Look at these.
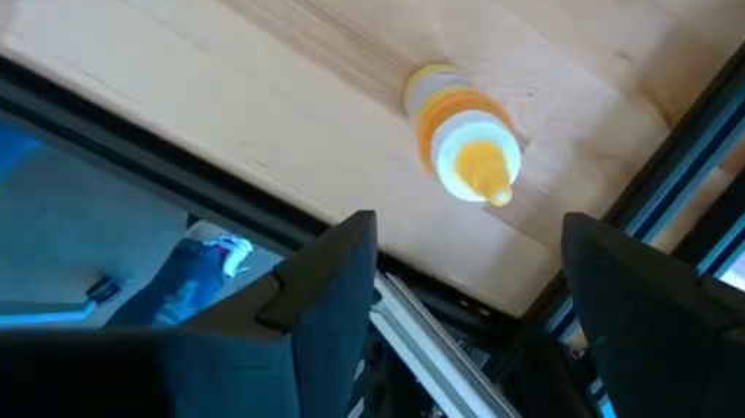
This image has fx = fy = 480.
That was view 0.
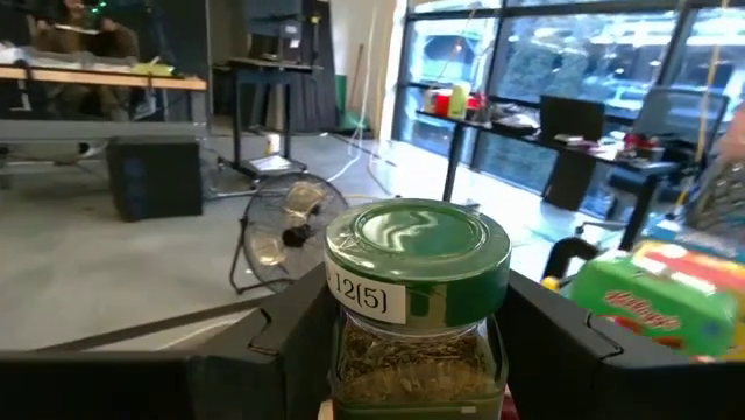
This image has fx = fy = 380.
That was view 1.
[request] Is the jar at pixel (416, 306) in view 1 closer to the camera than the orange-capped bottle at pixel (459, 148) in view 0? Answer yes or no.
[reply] Yes.
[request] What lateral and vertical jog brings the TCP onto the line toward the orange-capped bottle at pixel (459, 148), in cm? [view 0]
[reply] Left: 0.1cm; up: 0.4cm.
